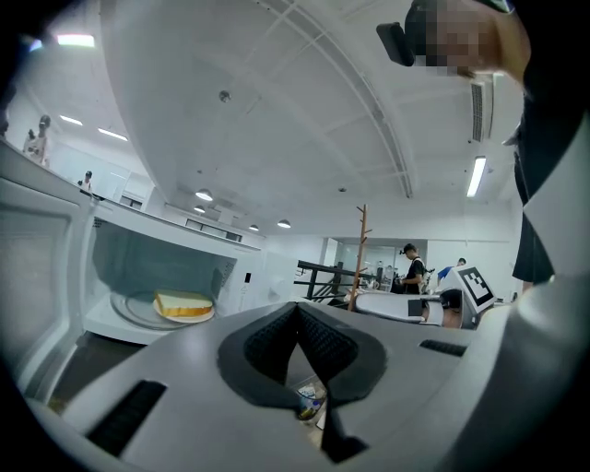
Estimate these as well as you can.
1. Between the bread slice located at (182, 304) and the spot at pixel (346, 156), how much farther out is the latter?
266 cm
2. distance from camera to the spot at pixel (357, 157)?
285 cm
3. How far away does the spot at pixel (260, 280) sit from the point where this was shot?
29 cm
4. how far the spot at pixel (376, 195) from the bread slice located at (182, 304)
496 cm
